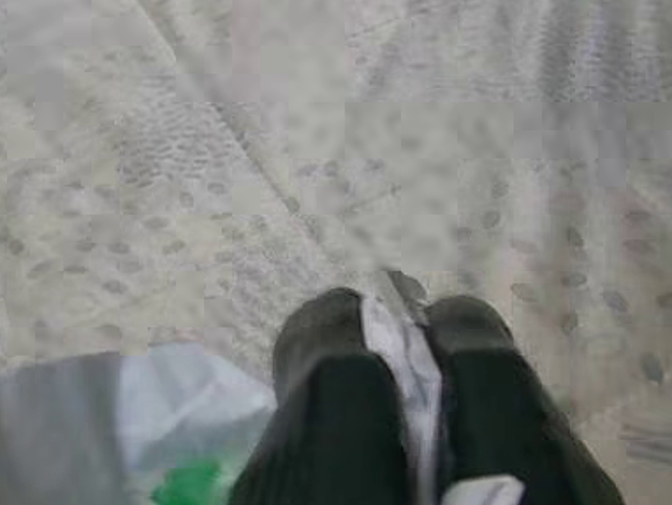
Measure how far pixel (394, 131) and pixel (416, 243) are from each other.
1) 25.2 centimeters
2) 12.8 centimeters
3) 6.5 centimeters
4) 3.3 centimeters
3)
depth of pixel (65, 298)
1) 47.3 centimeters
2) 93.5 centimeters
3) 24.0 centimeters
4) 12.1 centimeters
3)
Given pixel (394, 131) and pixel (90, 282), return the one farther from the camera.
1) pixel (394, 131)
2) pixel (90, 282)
1)
